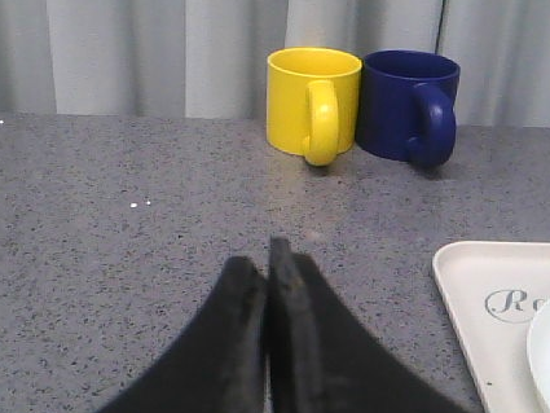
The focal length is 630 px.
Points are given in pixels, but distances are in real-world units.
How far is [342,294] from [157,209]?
0.172 meters

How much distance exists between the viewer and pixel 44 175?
55.1 cm

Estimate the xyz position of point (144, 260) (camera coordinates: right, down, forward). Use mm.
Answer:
(-91, 38, 445)

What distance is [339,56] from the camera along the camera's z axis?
0.613 meters

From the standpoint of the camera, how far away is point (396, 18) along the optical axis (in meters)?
0.611

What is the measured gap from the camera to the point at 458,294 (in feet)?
1.376

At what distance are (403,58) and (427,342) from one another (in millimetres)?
327

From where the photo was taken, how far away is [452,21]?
0.605 metres

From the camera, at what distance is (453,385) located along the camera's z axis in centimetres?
35.5

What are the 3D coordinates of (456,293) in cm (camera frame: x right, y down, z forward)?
(11.7, 5.6, 42.1)

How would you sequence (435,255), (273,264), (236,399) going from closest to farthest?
(236,399)
(273,264)
(435,255)

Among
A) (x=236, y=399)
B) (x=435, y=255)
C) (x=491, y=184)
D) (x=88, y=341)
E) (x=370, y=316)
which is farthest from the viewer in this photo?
(x=491, y=184)

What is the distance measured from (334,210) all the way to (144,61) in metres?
0.284

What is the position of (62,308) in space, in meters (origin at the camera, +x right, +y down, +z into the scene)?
(-0.132, 0.063, 0.400)

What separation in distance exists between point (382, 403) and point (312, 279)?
3.7cm

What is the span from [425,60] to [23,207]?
38.9 cm

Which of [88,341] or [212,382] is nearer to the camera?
[212,382]

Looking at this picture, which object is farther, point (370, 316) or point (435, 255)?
point (435, 255)

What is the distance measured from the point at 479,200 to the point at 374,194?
0.283ft

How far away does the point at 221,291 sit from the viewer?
10.4 cm

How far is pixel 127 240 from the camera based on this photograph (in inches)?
18.39

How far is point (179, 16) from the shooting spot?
2.060ft

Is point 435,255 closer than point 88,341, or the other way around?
point 88,341
